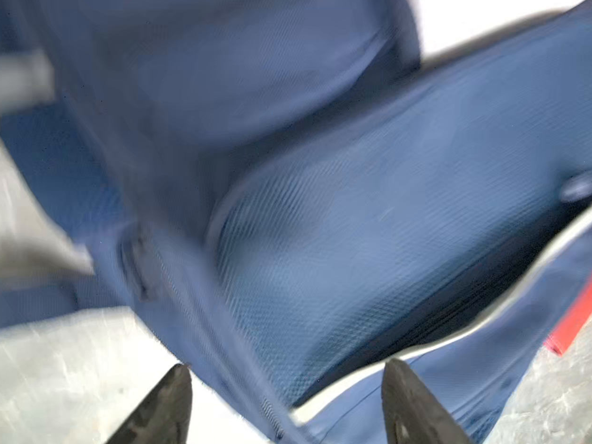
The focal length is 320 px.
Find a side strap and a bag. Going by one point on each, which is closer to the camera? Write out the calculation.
Side strap: at (4, 303), depth ≈ 18.1 cm
Bag: at (328, 210), depth ≈ 13.6 cm
Compare the depths: 13.6 < 18.1
Closer to the camera: bag
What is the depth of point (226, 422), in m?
0.234
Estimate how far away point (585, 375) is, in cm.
38.6
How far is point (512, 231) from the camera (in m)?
0.165
